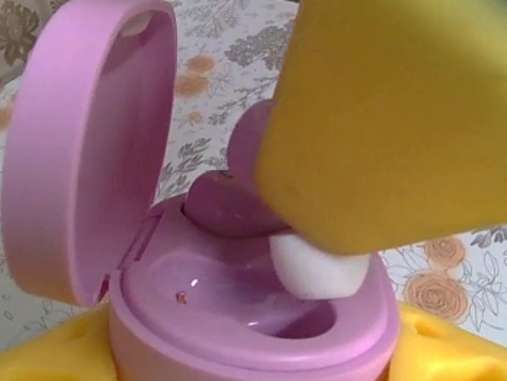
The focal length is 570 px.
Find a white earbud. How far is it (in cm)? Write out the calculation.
Location: (311, 274)
Endpoints: (272, 259), (360, 284)
Size in the image = √((360 - 272)² + (284 - 259)²) = 91 px
Actual size ≈ 1.2 cm
Distance from the camera = focal length · actual size / size in the image = 570 · 1.2 / 91 = 7.5 cm
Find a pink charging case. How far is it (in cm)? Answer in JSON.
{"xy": [253, 375], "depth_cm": 5.9}
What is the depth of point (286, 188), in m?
0.06
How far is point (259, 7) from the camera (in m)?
0.69
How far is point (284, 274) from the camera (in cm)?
7.2
